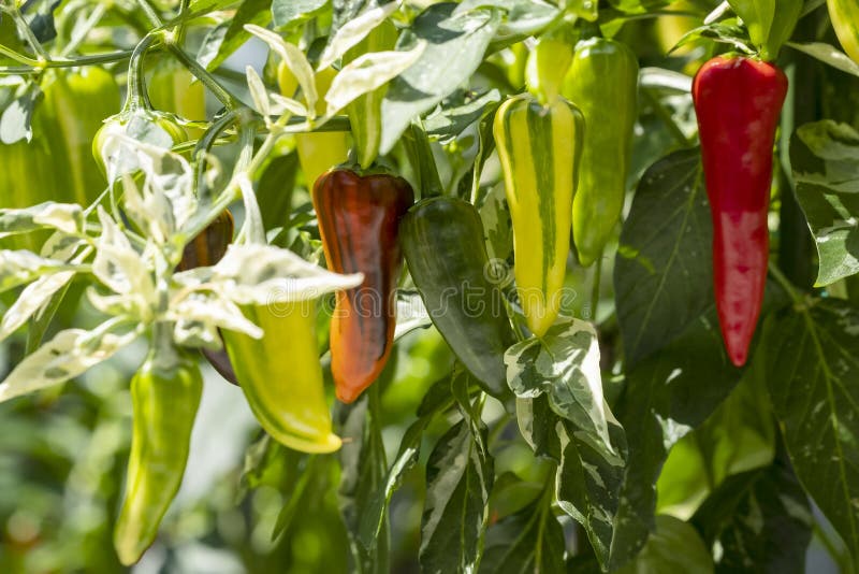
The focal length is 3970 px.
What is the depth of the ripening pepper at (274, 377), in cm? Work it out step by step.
Endpoints: (273, 304), (302, 452)
True size: about 3.3 cm
Apparent size = sqrt((302 - 273)^2 + (452 - 304)^2) = 151 px
Depth = focal length * true size / apparent size = 3970 * 3.3 / 151 = 86.8 cm
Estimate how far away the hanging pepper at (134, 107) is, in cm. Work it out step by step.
Endpoints: (144, 36), (180, 144)
True size: about 2.5 cm
Apparent size = sqrt((180 - 144)^2 + (144 - 36)^2) = 114 px
Depth = focal length * true size / apparent size = 3970 * 2.5 / 114 = 87.1 cm
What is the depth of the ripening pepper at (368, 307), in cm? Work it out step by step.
Endpoints: (374, 171), (340, 401)
True size: about 5.3 cm
Apparent size = sqrt((374 - 340)^2 + (401 - 171)^2) = 232 px
Depth = focal length * true size / apparent size = 3970 * 5.3 / 232 = 90.7 cm
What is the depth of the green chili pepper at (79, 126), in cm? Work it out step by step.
Endpoints: (82, 68), (82, 205)
True size: about 3.2 cm
Apparent size = 205 - 68 = 137 px
Depth = focal length * true size / apparent size = 3970 * 3.2 / 137 = 92.7 cm
